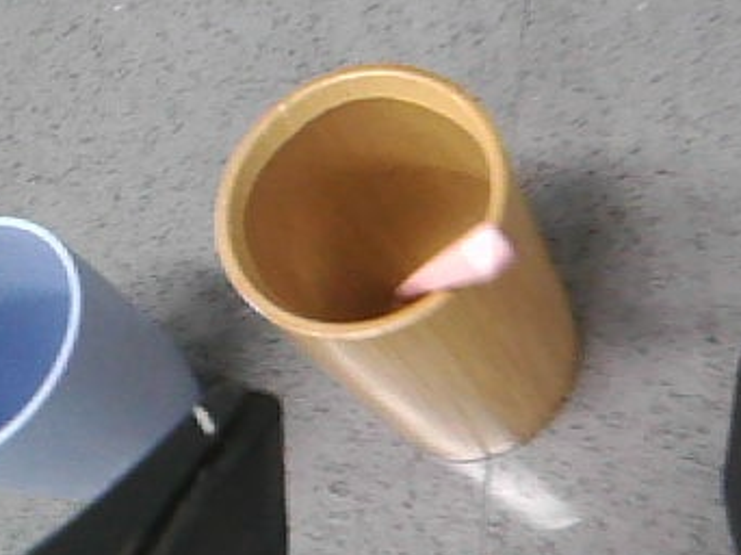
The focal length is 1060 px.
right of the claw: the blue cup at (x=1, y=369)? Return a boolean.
False
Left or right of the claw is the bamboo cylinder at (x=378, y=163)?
Left
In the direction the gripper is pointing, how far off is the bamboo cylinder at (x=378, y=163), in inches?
8.5 inches
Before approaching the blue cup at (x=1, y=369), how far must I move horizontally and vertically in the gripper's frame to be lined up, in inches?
6.8 inches to the left / 5.1 inches down
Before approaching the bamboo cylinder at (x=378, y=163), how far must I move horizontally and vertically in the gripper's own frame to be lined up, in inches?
1.4 inches to the left / 1.9 inches down
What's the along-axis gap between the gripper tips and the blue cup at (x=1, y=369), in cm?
23.0 centimetres
